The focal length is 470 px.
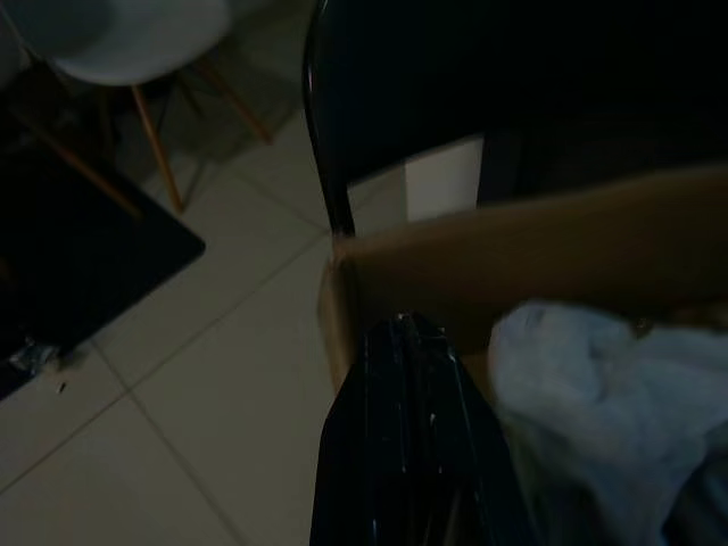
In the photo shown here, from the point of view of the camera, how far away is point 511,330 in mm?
321

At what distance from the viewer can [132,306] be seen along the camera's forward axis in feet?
3.417

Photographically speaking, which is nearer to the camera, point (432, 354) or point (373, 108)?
point (432, 354)

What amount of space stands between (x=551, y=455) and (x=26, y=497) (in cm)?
90.8

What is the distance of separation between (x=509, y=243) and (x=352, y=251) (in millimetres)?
114

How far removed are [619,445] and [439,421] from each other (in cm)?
25.0

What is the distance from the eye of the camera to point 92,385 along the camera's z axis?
0.931 m

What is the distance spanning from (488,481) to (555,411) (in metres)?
0.246

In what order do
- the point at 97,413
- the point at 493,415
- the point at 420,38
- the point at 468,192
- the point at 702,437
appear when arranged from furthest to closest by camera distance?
the point at 97,413 → the point at 468,192 → the point at 420,38 → the point at 702,437 → the point at 493,415

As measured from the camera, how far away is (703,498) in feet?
0.938

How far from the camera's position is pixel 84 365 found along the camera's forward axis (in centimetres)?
96.3

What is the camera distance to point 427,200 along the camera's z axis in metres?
0.785

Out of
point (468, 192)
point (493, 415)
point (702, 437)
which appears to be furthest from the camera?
point (468, 192)

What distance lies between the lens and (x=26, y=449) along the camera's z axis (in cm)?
86.8

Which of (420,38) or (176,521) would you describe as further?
(176,521)

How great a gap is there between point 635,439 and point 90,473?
889mm

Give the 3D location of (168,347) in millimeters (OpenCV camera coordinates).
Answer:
(-402, 156, 963)

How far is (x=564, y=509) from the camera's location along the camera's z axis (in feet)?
1.052

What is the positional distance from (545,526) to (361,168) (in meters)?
0.300

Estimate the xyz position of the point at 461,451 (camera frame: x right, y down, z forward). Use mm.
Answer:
(14, 26, 66)

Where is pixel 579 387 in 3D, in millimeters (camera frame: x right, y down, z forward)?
(128, 69, 278)

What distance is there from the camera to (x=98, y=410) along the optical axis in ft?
2.944

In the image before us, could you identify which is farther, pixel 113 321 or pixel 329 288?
pixel 113 321
